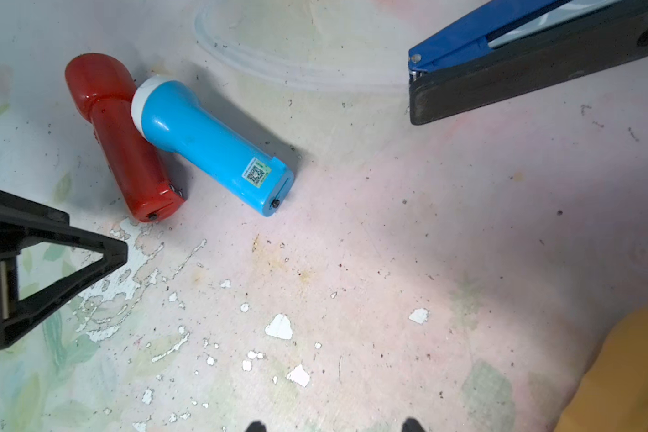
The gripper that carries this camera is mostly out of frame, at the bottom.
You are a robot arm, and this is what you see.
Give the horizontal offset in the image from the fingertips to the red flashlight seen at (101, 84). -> 0.166 m left.
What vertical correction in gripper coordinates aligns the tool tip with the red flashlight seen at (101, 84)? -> 0.092 m up.
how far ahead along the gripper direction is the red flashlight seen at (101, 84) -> Around 0.190 m.
